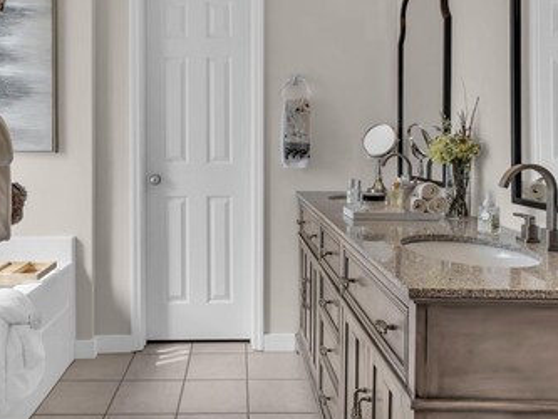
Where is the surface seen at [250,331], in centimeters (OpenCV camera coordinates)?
(-17, 72, 354)

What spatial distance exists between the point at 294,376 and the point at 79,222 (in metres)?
1.43

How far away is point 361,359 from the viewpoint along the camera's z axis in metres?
1.65

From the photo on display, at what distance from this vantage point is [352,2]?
10.9 feet

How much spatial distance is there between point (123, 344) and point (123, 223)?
0.69 m

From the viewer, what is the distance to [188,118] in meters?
3.41

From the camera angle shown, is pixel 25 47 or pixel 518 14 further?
pixel 25 47

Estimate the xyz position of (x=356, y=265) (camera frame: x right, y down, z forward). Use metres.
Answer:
(0.22, 0.16, 1.72)

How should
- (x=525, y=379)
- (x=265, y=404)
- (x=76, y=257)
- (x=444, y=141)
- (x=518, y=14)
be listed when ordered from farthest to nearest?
(x=76, y=257)
(x=265, y=404)
(x=444, y=141)
(x=518, y=14)
(x=525, y=379)

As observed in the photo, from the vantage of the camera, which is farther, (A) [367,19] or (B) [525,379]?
(A) [367,19]

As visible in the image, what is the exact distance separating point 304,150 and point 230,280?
2.96 ft

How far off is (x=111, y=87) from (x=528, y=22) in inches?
89.1

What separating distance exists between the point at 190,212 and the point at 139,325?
0.71 meters

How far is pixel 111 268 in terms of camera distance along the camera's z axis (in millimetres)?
3362

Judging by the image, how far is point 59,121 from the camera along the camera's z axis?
321 cm

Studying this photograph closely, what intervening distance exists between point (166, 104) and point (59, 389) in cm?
162

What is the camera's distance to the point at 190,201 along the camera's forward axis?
346 cm

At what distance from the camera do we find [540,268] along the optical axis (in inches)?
52.2

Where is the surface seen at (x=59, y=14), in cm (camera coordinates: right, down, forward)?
(-121, -107, 316)

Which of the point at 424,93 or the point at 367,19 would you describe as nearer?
the point at 424,93

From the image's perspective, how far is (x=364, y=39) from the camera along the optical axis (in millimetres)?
3357

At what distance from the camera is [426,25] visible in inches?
109

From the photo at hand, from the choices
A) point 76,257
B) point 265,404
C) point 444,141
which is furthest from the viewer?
point 76,257
